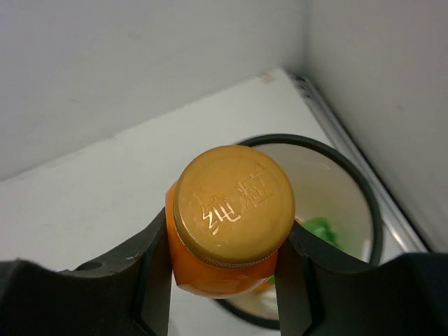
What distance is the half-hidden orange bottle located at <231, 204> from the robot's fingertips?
That's about 61 millimeters.
